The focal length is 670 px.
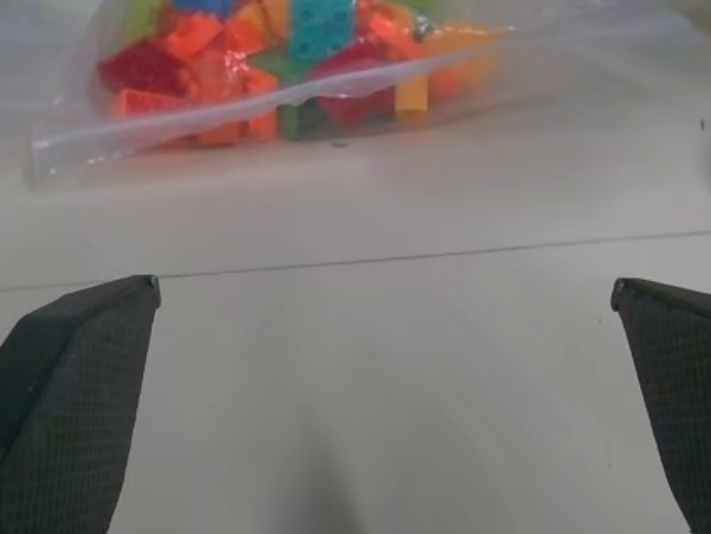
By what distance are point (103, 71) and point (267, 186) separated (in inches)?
4.94

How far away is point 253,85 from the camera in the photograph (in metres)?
0.320

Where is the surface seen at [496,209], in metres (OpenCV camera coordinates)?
(0.059, -0.024, 0.281)

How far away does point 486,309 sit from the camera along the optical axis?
226 millimetres

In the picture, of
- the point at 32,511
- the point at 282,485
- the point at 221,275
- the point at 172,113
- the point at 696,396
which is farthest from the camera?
the point at 172,113

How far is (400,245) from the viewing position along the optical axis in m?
0.257

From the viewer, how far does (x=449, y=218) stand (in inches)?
10.81

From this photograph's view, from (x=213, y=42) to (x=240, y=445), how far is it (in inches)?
9.12

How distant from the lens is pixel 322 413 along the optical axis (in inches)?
7.25

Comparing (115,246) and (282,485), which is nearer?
(282,485)

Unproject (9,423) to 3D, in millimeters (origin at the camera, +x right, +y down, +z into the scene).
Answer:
(-32, 14, 60)

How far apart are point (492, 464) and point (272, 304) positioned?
90 millimetres

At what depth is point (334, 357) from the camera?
20.2 centimetres

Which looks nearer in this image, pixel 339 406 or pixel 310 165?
pixel 339 406

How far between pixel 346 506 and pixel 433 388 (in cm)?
4.7

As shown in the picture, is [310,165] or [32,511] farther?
[310,165]

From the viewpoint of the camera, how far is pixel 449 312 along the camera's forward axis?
224 mm

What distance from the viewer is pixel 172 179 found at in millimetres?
285

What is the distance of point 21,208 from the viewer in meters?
0.265

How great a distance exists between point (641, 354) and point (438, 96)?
267 mm

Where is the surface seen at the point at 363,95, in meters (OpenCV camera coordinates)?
(0.004, -0.083, 0.321)

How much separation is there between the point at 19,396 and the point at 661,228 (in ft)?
0.871

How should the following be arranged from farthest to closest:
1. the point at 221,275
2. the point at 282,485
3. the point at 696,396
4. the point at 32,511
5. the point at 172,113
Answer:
the point at 172,113 → the point at 221,275 → the point at 282,485 → the point at 696,396 → the point at 32,511
